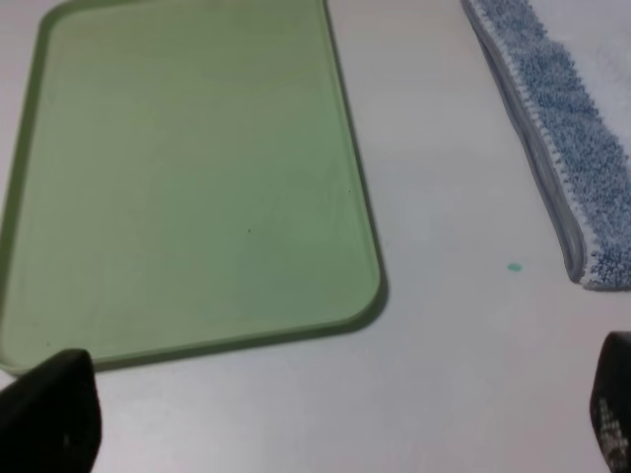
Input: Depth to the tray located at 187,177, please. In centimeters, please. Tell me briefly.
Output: Along the camera's viewing axis, the tray located at 187,177 is 46 centimeters out.
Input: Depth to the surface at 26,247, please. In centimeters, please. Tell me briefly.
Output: Along the camera's viewing axis, the surface at 26,247 is 43 centimeters out.
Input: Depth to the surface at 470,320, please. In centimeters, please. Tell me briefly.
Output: Along the camera's viewing axis, the surface at 470,320 is 38 centimeters out.
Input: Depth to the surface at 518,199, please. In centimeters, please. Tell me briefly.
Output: Along the camera's viewing axis, the surface at 518,199 is 42 centimeters out.
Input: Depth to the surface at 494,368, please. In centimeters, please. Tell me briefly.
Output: Along the camera's viewing axis, the surface at 494,368 is 36 centimeters out.
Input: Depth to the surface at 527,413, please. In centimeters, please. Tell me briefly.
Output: Along the camera's viewing axis, the surface at 527,413 is 35 centimeters out.
